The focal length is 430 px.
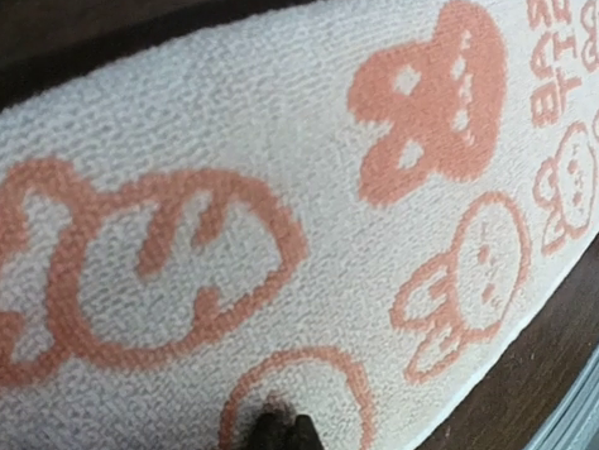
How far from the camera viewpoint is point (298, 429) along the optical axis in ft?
0.27

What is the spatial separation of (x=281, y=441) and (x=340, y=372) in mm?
23

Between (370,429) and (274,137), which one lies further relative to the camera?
(370,429)

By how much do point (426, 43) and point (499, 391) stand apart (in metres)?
0.14

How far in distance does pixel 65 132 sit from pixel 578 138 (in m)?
0.19

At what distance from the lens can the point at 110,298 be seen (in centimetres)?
6.7

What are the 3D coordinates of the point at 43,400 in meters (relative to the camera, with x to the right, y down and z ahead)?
(-0.045, 0.031, 0.061)

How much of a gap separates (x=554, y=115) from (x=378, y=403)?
12.5 centimetres

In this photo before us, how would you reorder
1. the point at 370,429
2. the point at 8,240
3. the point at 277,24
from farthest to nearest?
1. the point at 370,429
2. the point at 277,24
3. the point at 8,240

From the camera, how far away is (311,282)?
0.293 feet

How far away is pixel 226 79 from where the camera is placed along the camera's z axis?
74mm

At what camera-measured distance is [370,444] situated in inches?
4.38

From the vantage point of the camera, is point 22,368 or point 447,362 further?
point 447,362

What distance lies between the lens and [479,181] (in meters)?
0.12

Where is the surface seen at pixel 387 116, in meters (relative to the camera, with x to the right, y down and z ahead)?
(0.021, -0.025, 0.096)

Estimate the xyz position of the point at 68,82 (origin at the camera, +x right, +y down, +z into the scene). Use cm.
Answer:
(-3.8, -2.4, 6.1)

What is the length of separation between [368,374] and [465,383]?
0.181ft

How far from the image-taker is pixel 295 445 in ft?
0.26

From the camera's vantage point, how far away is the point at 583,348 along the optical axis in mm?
223

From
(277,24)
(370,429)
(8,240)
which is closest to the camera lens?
(8,240)

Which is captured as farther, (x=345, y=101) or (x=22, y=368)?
(x=345, y=101)

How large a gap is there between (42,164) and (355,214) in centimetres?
6.4

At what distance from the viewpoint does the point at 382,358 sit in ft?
0.34
